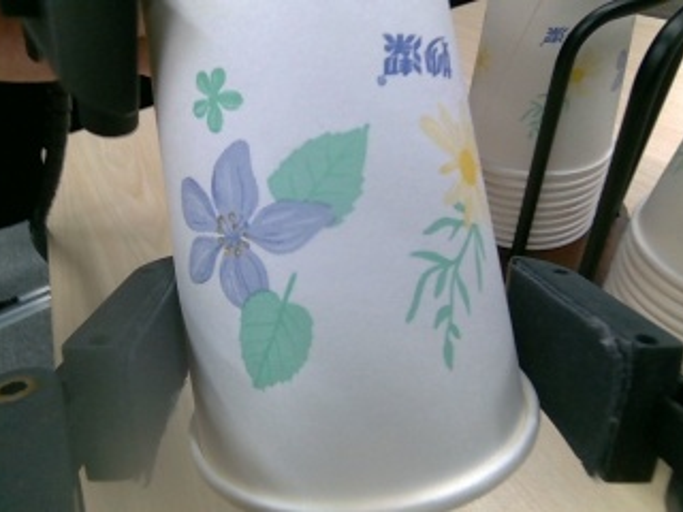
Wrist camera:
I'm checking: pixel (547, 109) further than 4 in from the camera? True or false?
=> True.
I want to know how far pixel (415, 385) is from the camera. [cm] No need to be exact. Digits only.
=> 7
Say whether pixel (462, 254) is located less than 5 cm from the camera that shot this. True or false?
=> False.
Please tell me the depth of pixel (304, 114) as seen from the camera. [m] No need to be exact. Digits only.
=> 0.07
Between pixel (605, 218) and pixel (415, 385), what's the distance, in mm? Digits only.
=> 142
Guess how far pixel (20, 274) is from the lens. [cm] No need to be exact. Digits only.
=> 131
